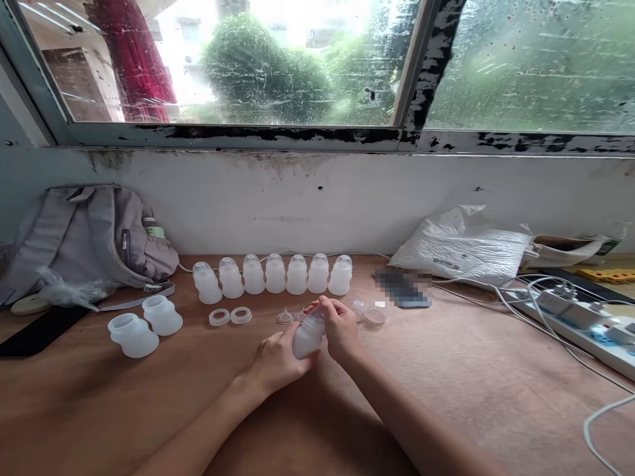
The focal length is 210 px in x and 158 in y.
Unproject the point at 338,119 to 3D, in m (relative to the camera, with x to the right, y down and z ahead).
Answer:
(0.050, -0.406, 0.555)

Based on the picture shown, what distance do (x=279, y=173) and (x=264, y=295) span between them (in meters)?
0.428

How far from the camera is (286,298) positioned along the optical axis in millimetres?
506

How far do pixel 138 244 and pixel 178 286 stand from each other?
0.592ft

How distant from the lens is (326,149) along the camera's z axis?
23.08 inches

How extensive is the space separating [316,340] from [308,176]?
0.503m

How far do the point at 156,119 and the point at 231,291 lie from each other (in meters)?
2.384

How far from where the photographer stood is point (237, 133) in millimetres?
521

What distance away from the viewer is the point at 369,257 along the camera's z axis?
73.3cm

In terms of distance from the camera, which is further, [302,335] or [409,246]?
[409,246]

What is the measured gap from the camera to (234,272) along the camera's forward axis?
456mm

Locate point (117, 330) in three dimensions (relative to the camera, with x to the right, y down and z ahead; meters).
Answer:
(-0.322, 0.198, 0.297)

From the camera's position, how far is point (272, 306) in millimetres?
473

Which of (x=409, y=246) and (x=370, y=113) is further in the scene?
(x=409, y=246)

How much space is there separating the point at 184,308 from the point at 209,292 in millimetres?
79

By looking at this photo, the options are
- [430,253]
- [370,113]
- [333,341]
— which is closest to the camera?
[333,341]

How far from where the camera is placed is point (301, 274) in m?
0.494

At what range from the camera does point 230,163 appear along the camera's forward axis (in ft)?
1.734

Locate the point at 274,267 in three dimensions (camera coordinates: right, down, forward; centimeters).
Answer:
(-10.3, 9.1, 48.3)

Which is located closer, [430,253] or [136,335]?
[136,335]

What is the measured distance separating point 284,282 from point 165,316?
0.259 m

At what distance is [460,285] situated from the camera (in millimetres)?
631

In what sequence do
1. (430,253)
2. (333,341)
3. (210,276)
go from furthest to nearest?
(430,253), (210,276), (333,341)
